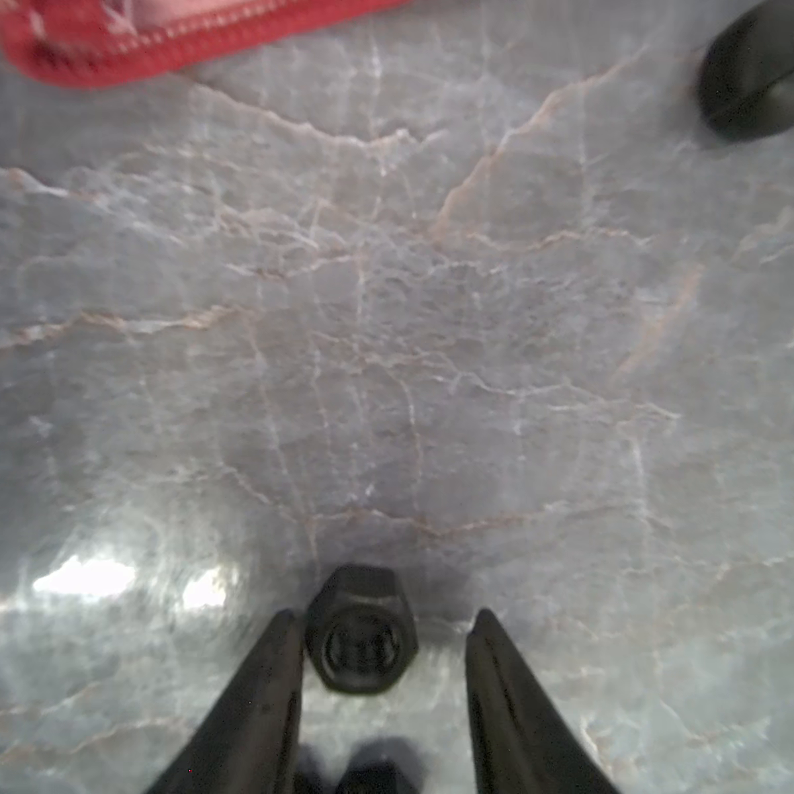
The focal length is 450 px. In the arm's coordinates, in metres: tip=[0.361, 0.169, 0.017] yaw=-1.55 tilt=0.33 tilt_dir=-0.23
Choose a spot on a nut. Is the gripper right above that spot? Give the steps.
Nut: pixel (361, 626)
Spot straight below the gripper: (380, 642)
Offset right in the picture ≈ -0.005 m
Offset up in the picture ≈ 0.008 m
Picture right, in the arm's axes = (cos(yaw), sin(yaw)) = (cos(-1.55), sin(-1.55)) = (0.021, -1.000)
Picture up, in the arm's axes = (-sin(yaw), cos(yaw)) = (1.000, 0.021)
Move = offset right × picture right + offset up × picture up = -0.005 × (0.021, -1.000) + 0.008 × (1.000, 0.021) = (0.008, 0.005) m
Target = tip + move = (0.361, 0.169) + (0.008, 0.005) = (0.369, 0.174) m
Distance to move = √(0.008² + 0.005²) = 0.009 m
Lined up (within 0.02 m)? 0.009 < 0.02, so yes
